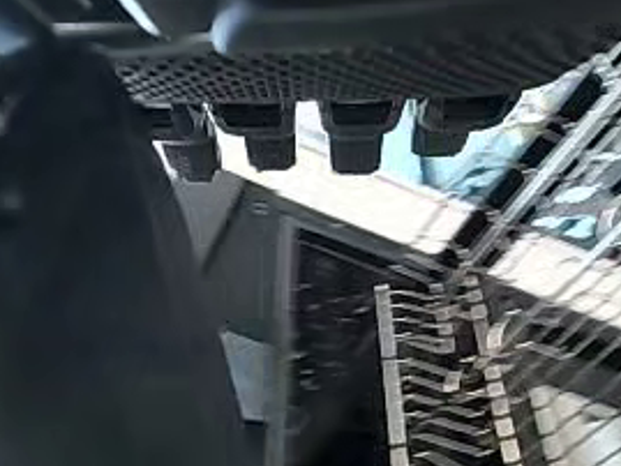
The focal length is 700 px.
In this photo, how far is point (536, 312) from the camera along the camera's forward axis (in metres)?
0.690

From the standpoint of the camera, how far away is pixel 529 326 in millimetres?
671

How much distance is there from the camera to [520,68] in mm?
81

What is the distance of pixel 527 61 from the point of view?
7.8 centimetres

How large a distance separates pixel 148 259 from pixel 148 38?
0.019 m

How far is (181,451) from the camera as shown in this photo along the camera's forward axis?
0.202 feet

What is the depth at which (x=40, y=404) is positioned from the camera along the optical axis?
0.174 ft

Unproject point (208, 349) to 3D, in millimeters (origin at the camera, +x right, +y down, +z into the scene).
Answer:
(-10, 11, 66)

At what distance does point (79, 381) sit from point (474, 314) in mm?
627

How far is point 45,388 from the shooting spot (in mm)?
53

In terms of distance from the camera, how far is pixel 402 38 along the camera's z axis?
2.42 inches

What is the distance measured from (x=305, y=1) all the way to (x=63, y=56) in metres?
0.019

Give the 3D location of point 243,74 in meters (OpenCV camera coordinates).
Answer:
(-0.008, -0.019, 0.084)

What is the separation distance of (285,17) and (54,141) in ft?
0.067

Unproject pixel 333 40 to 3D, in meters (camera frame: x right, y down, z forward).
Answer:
(0.002, -0.017, 0.062)

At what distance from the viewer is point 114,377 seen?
5.6cm
